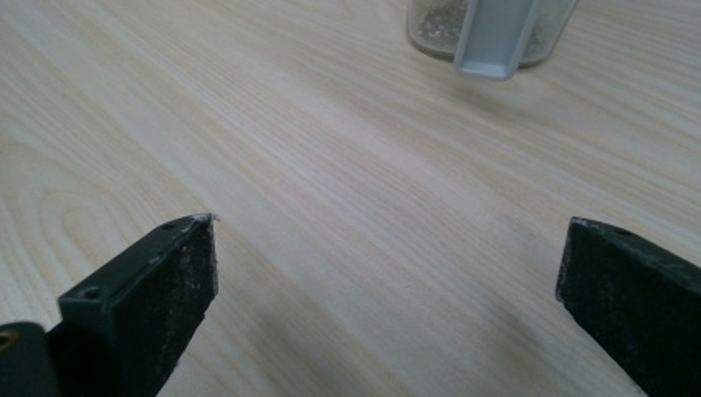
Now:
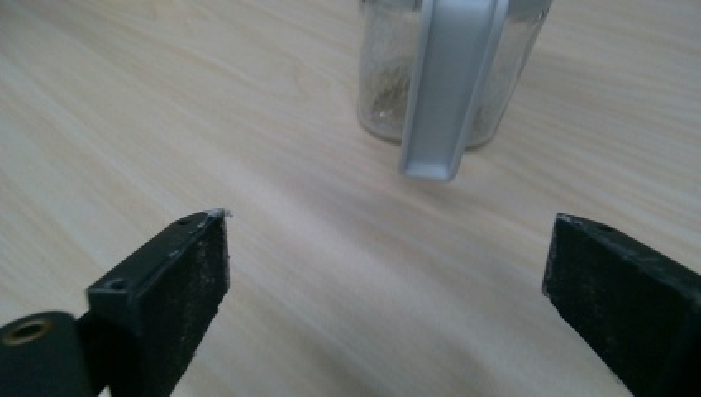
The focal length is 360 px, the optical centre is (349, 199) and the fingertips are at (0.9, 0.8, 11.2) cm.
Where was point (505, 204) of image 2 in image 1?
[560, 120]
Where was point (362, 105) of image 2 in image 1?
[412, 22]
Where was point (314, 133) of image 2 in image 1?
[361, 48]
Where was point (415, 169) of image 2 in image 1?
[471, 67]
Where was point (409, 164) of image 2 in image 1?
[464, 62]
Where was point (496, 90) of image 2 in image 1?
[556, 7]
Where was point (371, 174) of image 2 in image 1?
[419, 86]
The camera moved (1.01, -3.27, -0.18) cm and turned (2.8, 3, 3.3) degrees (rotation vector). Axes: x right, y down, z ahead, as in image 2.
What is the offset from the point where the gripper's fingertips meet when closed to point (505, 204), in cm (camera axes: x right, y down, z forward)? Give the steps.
Same point in image 1: (560, 120)
Lens distortion: small
Without the rotation = (560, 120) rotated by (-2.8, -3, -3.3) degrees = (529, 129)
Parallax in y = 129 - 204 = -75 px
Pixels from centre = 129 - 199 = -70 px
Depth = (focal length * move down - pixels from centre * move ahead) / parallax = (360 * (-3.27) - (-70) * (-0.18)) / (-75) = (-1177.2 - 12.6) / (-75) = -1189.8 / (-75) = 15.9 cm
Right of the camera = (x - centre x) * depth / focal length = (505 - 349) * 15.9 / 360 = 6.9 cm
Down from the camera = (y - centre y) * depth / focal length = (204 - 199) * 15.9 / 360 = 0.2 cm
Offset = (right, down, depth) - fingertips = (6.9, 0.2, 15.9) - (0.9, 0.8, 11.2) = (6.0, -0.6, 4.7) cm
Between the fingers? no
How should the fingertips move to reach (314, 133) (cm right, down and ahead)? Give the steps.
Same point in image 1: (361, 48)
Lens distortion: small
Without the rotation = (361, 48) rotated by (-2.8, -3, -3.3) degrees = (334, 68)
Parallax in y = 68 - 133 = -65 px
Pixels from centre = 68 - 199 = -131 px
Depth = (focal length * move down - pixels from centre * move ahead) / parallax = (360 * (-3.27) - (-131) * (-0.18)) / (-65) = (-1177.2 - 23.58) / (-65) = -1200.78 / (-65) = 18.5 cm
Right of the camera = (x - centre x) * depth / focal length = (314 - 349) * 18.5 / 360 = -1.8 cm
Down from the camera = (y - centre y) * depth / focal length = (133 - 199) * 18.5 / 360 = -3.4 cm
Offset = (right, down, depth) - fingertips = (-1.8, -3.4, 18.5) - (0.9, 0.8, 11.2) = (-2.7, -4.2, 7.3) cm
Between the fingers? no
